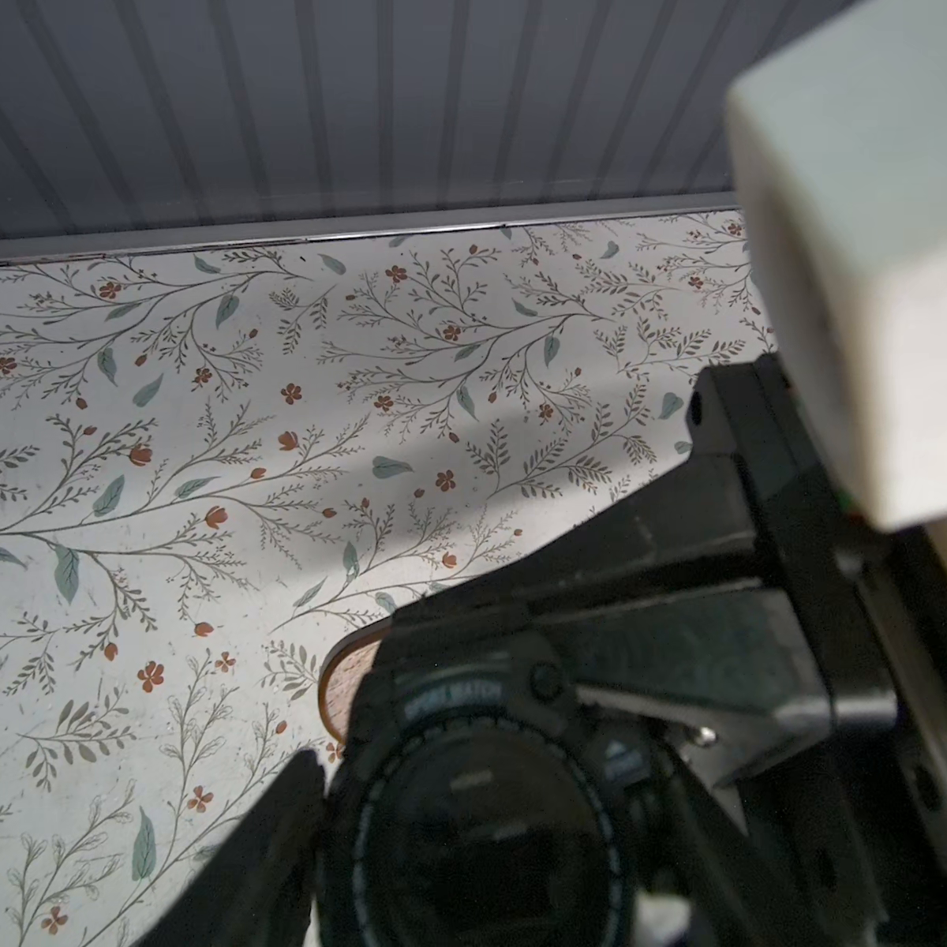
Distance from the fingertips to the watch at pixel <479, 819>: 2.4 centimeters.
